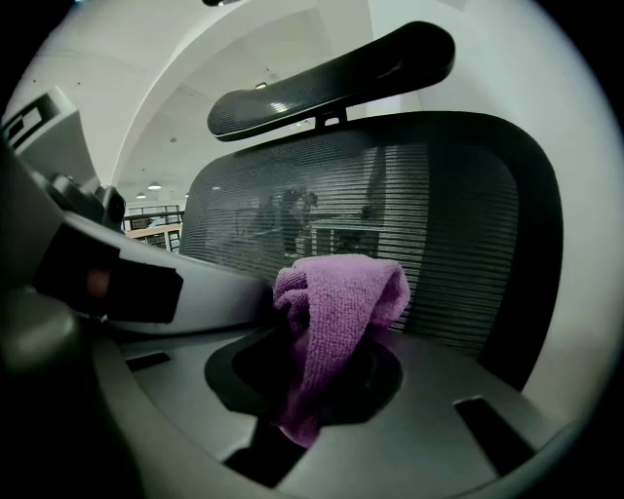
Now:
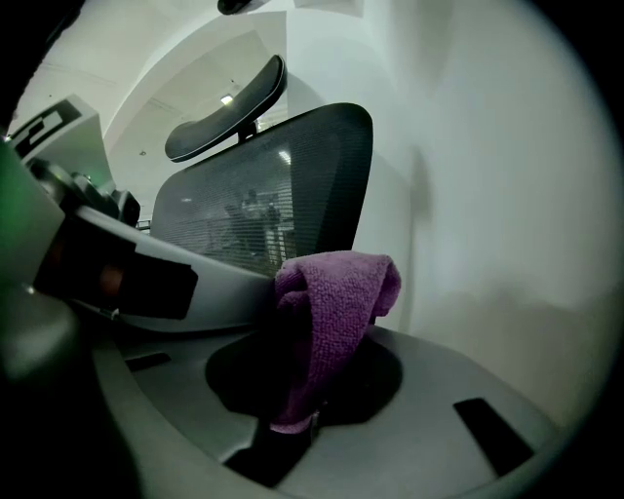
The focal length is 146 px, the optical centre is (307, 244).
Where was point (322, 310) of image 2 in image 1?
on the gripper
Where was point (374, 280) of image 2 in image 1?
on the gripper
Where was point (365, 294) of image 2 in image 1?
on the gripper
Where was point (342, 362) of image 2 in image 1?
on the gripper
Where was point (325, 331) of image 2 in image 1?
on the gripper
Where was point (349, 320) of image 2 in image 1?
on the gripper
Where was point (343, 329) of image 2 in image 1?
on the gripper
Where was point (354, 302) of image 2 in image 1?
on the gripper
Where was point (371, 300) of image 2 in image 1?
on the gripper
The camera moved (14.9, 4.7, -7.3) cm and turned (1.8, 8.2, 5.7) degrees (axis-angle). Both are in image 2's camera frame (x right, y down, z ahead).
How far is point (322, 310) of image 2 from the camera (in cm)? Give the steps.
Match in image 1: it moves with the camera, so can't triangulate
Depth ~ 6.5 cm
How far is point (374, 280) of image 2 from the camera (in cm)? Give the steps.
Match in image 1: it moves with the camera, so can't triangulate
Depth ~ 7.6 cm
